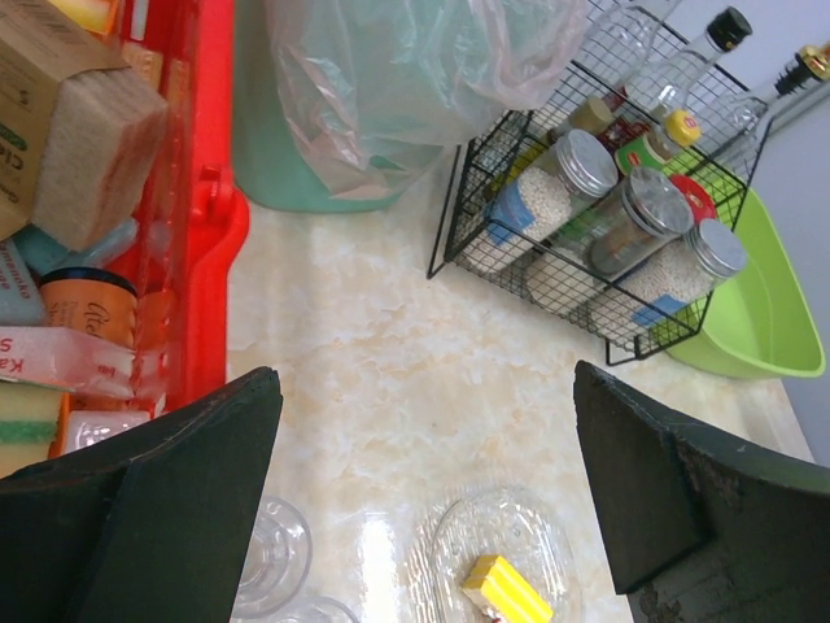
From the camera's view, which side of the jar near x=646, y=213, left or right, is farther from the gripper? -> right
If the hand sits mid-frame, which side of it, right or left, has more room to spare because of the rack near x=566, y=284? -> left
